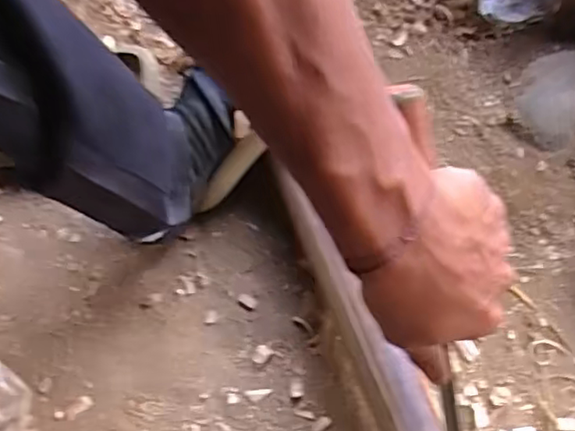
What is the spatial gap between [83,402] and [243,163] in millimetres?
276

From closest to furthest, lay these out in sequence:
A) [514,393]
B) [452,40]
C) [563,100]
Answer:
[514,393], [563,100], [452,40]

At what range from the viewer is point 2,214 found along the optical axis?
2.298ft

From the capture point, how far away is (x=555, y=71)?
65.9 centimetres

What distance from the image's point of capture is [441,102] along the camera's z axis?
2.208ft

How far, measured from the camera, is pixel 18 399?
575 mm

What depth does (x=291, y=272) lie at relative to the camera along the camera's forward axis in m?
0.627

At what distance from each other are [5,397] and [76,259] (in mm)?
155

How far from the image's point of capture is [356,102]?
0.243 m

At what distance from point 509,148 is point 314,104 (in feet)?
1.496

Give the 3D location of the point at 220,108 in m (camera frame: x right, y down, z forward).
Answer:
(-0.055, -0.091, 0.582)

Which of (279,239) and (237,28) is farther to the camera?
(279,239)

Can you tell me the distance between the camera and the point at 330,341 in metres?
0.595

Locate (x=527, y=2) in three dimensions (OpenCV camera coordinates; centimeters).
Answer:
(26.8, -23.6, 68.3)

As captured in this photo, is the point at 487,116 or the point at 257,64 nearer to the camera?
the point at 257,64

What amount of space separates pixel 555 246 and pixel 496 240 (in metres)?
0.338

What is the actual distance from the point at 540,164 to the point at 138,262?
0.426 metres

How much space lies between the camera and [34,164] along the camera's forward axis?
0.508m

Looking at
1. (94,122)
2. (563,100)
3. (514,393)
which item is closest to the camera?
(94,122)

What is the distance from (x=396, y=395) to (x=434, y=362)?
0.530ft

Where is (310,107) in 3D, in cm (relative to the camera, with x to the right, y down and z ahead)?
(1.0, -3.9, 24.0)

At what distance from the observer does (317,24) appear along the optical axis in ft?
0.756

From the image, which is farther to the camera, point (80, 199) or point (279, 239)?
point (279, 239)
